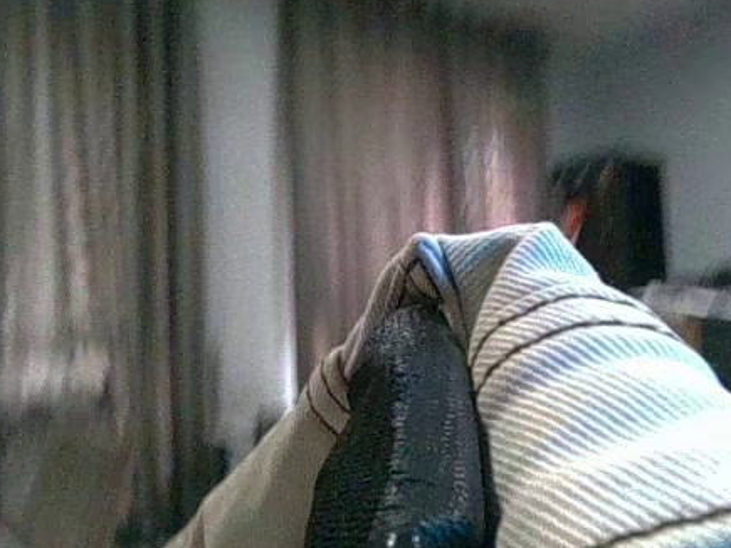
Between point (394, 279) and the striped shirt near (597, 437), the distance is 54 mm.
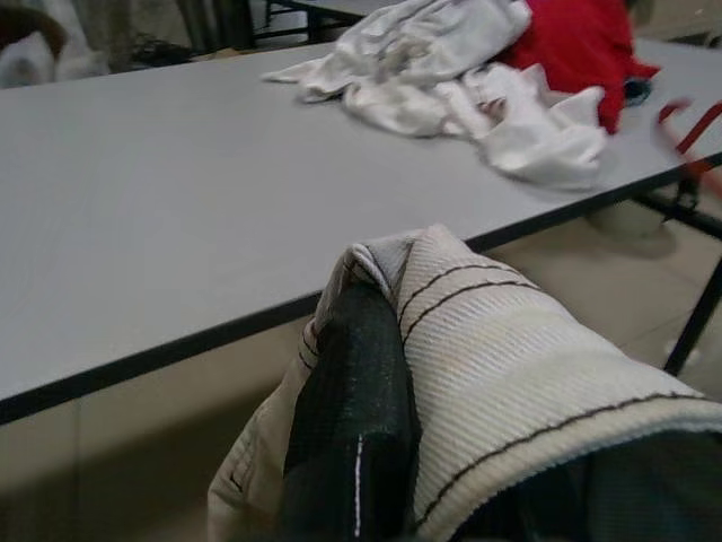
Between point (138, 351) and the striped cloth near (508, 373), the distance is 230 mm.
